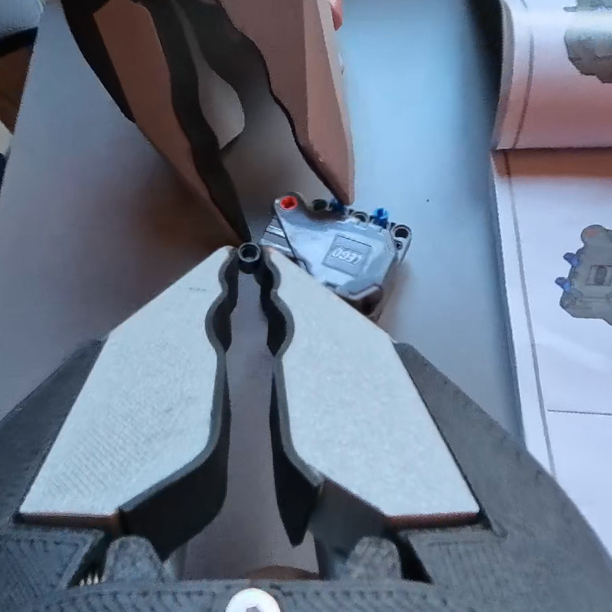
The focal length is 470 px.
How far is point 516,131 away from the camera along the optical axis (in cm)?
17.9

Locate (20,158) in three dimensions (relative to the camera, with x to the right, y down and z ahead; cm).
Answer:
(-15.0, -7.7, 22.6)

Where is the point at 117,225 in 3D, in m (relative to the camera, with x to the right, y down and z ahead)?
(-0.087, -0.037, 0.204)

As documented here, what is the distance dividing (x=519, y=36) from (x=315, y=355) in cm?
14.7

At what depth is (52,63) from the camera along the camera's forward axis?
0.256 metres

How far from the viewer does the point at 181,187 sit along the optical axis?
21.0 centimetres

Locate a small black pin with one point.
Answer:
(248, 254)

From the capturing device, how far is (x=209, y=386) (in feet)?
0.274

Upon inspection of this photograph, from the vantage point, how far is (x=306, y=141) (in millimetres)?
151

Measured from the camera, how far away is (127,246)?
19.8cm

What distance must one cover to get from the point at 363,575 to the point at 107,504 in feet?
0.114

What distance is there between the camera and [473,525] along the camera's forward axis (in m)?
0.068

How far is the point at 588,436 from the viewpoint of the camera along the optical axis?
153mm
